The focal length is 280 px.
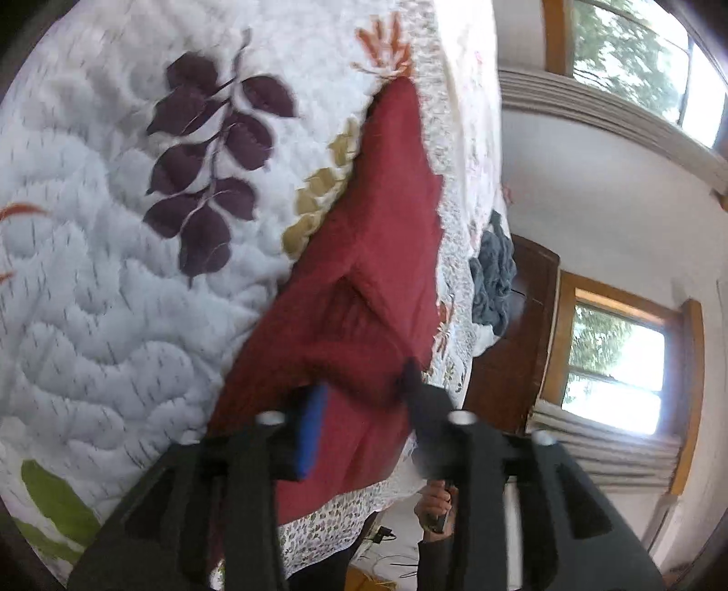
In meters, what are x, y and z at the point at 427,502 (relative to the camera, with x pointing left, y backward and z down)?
(-0.114, -0.421, 0.377)

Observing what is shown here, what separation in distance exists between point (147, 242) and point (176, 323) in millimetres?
31

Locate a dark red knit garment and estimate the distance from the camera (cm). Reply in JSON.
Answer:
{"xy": [387, 205], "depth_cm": 18.8}

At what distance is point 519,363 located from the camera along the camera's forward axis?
145.6cm

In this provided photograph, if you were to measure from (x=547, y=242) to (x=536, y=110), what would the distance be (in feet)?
3.35

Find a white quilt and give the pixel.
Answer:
[114, 296]

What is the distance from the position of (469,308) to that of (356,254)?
3.040ft

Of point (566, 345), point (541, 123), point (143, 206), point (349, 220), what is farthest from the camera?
point (566, 345)

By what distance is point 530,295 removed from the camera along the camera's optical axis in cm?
160.3

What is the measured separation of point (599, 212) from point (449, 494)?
2292 mm

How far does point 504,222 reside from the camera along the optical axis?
4.435 feet

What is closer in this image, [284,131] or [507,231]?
[284,131]

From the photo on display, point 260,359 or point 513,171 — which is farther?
point 513,171

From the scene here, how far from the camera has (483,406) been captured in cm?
137.6

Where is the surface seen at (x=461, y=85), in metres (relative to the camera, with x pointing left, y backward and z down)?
(-0.210, -0.458, -0.480)

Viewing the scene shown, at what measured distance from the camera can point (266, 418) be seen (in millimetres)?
81

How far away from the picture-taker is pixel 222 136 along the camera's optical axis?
0.264ft

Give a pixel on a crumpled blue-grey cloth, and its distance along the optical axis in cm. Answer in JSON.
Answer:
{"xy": [494, 277], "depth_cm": 115.8}

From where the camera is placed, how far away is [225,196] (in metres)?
0.09

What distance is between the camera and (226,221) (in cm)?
9.4
